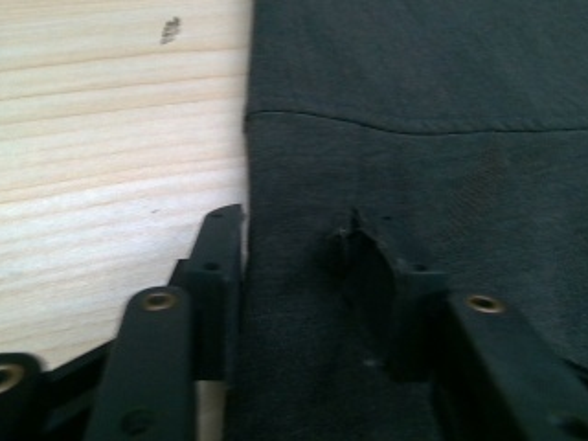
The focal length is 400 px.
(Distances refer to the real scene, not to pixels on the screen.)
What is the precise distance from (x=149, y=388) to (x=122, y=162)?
87 millimetres

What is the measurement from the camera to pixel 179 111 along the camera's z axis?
0.13 m

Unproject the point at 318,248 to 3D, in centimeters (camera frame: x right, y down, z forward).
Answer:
(0.6, 0.7, 9.6)

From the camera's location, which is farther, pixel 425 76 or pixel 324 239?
pixel 425 76

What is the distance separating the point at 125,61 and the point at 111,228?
0.220 feet

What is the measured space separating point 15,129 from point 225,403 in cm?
10.7

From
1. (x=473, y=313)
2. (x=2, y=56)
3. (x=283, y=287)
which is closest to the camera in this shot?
(x=473, y=313)

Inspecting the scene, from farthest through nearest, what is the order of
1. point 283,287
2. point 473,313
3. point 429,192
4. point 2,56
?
point 2,56 > point 429,192 > point 283,287 > point 473,313

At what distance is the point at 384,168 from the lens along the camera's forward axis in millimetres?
112

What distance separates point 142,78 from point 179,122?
0.02 metres

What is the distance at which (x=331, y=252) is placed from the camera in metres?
0.10

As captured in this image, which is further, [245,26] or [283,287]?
[245,26]

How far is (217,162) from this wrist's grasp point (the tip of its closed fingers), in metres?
0.04

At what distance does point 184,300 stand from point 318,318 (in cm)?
3.3

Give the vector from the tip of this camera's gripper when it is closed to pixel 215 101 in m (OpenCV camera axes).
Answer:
(-0.028, -0.048, 0.022)

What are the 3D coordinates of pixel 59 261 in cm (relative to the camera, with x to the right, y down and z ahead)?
(-6.3, 1.1, 10.3)

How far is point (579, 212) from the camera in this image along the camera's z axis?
119 mm

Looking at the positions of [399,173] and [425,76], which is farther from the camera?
[425,76]

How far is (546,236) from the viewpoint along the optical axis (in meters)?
0.11

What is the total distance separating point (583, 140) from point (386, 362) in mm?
109

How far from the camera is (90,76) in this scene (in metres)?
0.13

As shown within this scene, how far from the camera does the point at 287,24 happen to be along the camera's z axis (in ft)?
0.48

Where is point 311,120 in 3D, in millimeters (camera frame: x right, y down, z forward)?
(5, -29, 115)

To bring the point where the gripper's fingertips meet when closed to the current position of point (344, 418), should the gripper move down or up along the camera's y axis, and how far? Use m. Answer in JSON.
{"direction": "down", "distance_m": 0.033}

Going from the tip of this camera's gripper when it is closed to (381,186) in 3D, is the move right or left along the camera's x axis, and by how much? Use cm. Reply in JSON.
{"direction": "right", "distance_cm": 2.2}

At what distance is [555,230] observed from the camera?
0.370 feet

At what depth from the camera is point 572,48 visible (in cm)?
17.5
